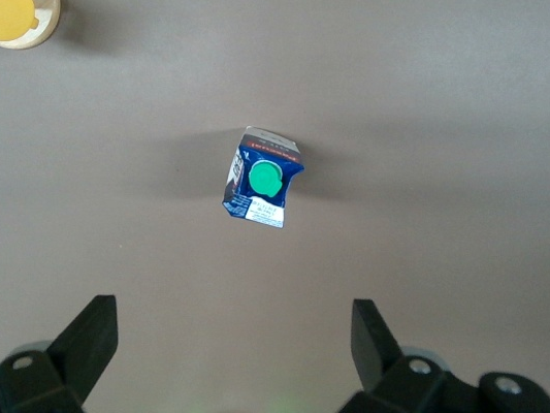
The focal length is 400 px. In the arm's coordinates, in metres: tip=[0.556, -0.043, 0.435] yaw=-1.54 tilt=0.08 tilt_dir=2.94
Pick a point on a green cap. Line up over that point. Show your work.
Green cap: at (264, 178)
Where the gripper would land: (254, 191)
Error right in the image ≈ 0.010 m
Error up in the image ≈ 0.013 m
Image right, in the arm's axes = (cos(yaw), sin(yaw)) = (cos(-1.54), sin(-1.54)) = (0.031, -1.000)
Image up, in the arm's axes = (-sin(yaw), cos(yaw)) = (1.000, 0.031)
Move = error right × image right + error up × image up = 0.010 × (0.031, -1.000) + 0.013 × (1.000, 0.031) = (0.013, -0.010) m
Goal = tip + move = (0.556, -0.043) + (0.013, -0.010) = (0.569, -0.053) m
Distance to move = √(0.013² + (-0.010)²) = 0.016 m
Lined up already (within 0.02 m)? 0.016 < 0.02, so yes
